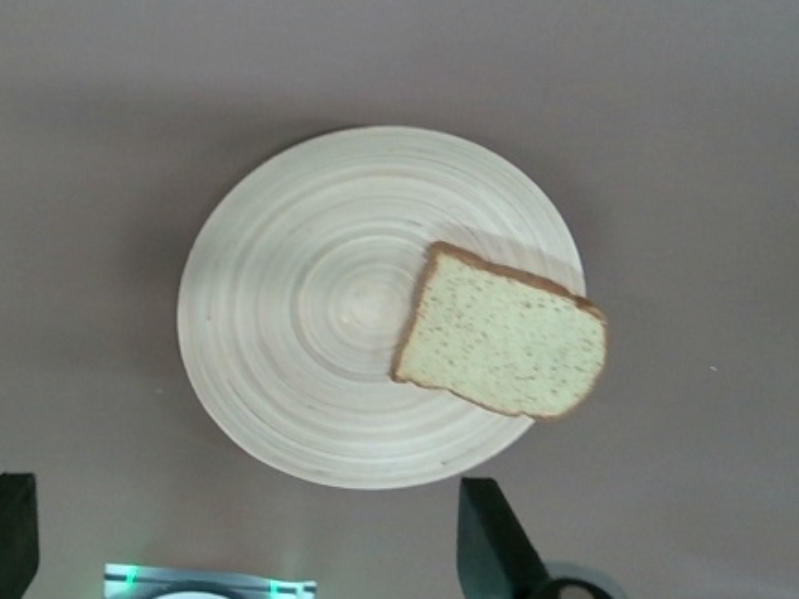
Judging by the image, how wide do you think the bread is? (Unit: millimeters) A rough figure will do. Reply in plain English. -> The real-world width of the bread is close to 139 millimetres.
